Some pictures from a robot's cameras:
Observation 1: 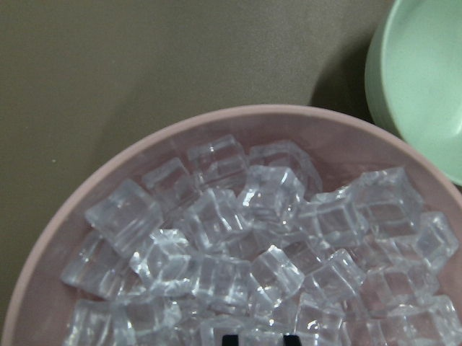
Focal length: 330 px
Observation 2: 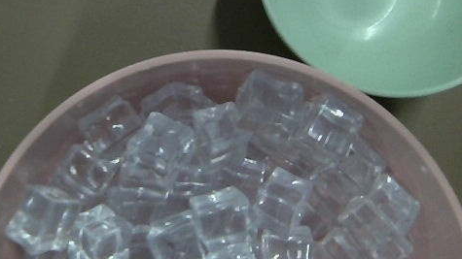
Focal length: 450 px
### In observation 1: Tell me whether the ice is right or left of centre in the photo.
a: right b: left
b

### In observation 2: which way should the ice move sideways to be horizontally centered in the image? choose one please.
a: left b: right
b

